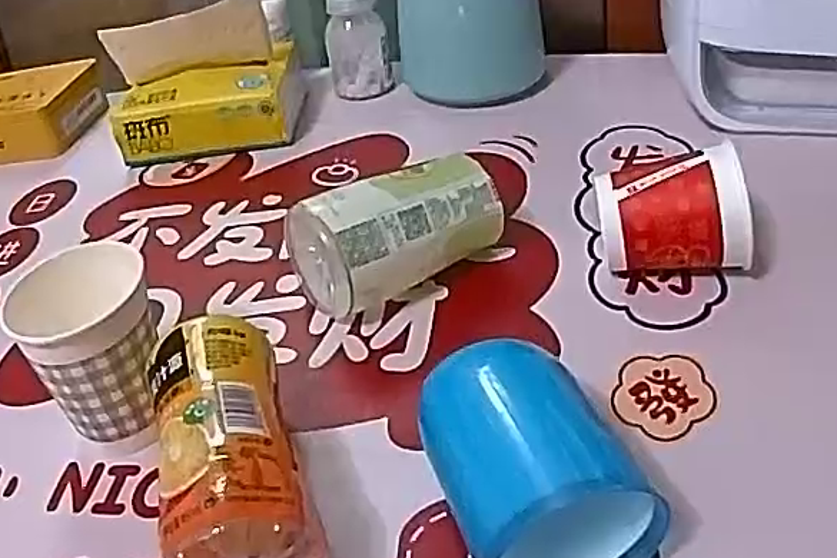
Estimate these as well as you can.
<question>If you rotated this photo by 180 degrees, would the blue cup seen at 554,510 be the lower of the two, compared with the red paper cup seen at 673,212?
Options: no | yes</question>
<answer>no</answer>
<question>Starting a slow downward pan at the top of the picture, which would a viewer see before the other: the blue cup seen at 554,510 or the red paper cup seen at 673,212?
Options: the red paper cup | the blue cup</question>
<answer>the red paper cup</answer>
<question>A gripper starting at the camera moves straight at a fixed speed. Which of the red paper cup seen at 673,212 or the blue cup seen at 554,510 takes less time to reach?
Options: the red paper cup | the blue cup</question>
<answer>the blue cup</answer>
<question>To set a sponge in the opposite half of the image from the blue cup seen at 554,510, should the robot put it in the right or left half?
Options: left | right</question>
<answer>left</answer>
